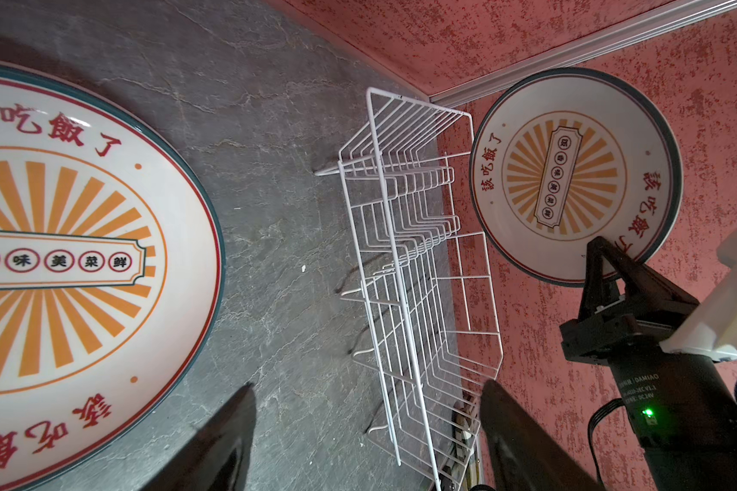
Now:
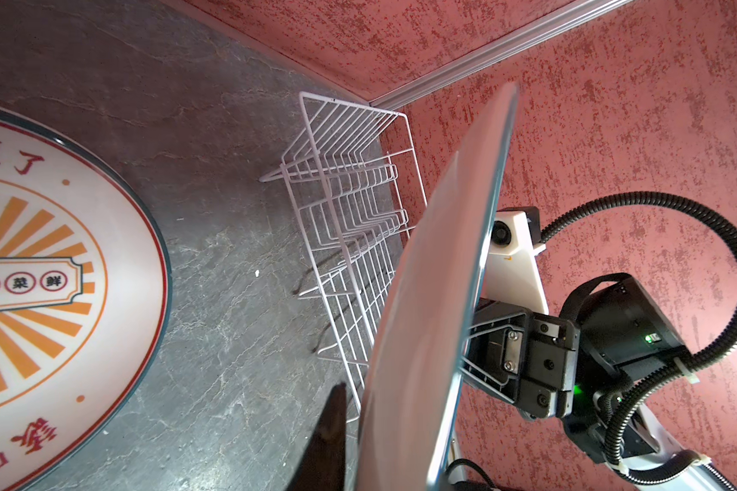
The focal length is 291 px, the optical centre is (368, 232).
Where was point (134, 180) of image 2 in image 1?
[199, 167]
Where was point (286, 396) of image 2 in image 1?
[319, 395]
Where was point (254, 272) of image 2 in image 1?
[300, 267]
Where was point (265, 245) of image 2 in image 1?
[314, 240]
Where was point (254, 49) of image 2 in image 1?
[322, 37]
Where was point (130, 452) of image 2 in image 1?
[172, 432]
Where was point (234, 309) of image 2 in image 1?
[278, 303]
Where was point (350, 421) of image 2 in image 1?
[376, 428]
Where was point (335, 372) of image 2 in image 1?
[368, 376]
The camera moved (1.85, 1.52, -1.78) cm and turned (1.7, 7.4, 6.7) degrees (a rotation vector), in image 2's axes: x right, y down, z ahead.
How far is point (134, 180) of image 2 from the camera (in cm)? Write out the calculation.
Same point in image 1: (199, 167)
Lens distortion: small
Corrected for the turn = (199, 167) rotated by (-1.7, -7.4, -6.7) degrees = (139, 195)
Disparity in y = 195 - 180 = 15 px
Pixels from centre = 195 - 232 = -37 px
Depth = (focal length · move down - pixels from centre · move ahead) / disparity = (291 · 1.52 - (-37) · (-1.78)) / 15 = (442.32 - 65.86) / 15 = 376.46 / 15 = 25.1 cm
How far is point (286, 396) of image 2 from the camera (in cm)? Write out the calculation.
Same point in image 1: (319, 395)
Lens distortion: small, but non-square pixels can throw off triangulation
Estimated depth ≈ 34.5 cm
